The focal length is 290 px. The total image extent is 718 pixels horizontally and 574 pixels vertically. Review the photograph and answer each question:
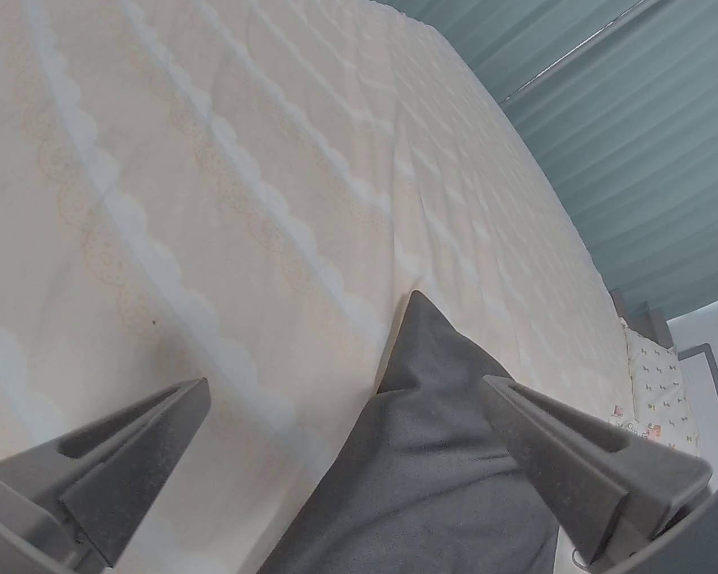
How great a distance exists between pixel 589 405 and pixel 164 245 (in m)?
0.664

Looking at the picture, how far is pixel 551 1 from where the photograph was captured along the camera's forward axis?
789mm

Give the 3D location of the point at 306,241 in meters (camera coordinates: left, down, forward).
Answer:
(0.031, -0.026, 0.171)

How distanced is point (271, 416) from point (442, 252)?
19.9cm

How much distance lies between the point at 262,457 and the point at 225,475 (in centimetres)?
1.8

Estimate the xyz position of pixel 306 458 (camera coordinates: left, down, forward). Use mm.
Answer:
(24, 84, 134)

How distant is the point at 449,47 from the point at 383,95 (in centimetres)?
90.7

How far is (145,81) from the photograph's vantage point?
4.89 inches

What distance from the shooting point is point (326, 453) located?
5.56 inches

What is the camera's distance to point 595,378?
0.538 metres

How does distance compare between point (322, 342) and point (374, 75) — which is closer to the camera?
point (322, 342)

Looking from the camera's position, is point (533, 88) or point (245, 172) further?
point (533, 88)

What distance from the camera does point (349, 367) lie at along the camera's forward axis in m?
0.166

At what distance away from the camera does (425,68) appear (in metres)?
0.495

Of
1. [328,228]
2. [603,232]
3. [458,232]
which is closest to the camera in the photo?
[328,228]

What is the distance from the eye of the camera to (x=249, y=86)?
0.583ft

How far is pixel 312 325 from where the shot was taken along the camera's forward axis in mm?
159

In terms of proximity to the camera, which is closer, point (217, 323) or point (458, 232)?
point (217, 323)

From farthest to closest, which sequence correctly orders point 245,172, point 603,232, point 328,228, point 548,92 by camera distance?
point 603,232, point 548,92, point 328,228, point 245,172

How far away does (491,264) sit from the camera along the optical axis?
329 millimetres

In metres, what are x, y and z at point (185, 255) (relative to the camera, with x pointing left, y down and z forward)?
(0.081, -0.013, 0.124)

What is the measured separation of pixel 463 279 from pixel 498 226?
176mm

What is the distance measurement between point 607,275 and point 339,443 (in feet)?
6.457
